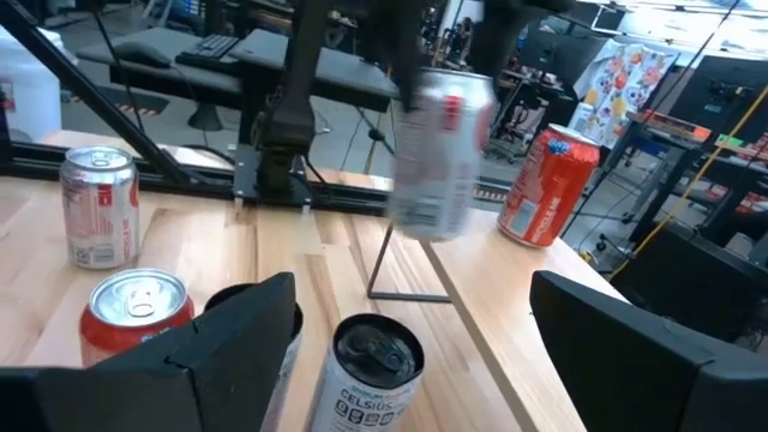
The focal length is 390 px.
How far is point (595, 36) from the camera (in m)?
4.294
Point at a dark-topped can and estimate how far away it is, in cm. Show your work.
Pixel: (375, 367)
Opposite edges: (322, 367), (414, 390)
Apparent size = sqrt((414 - 322)**2 + (390 - 367)**2) = 95 px
Physical size ~ 5.2 cm
Depth = focal length * physical size / apparent size = 390 * 5.2 / 95 = 21.3 cm
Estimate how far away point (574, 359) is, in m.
0.089
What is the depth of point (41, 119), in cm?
194.2
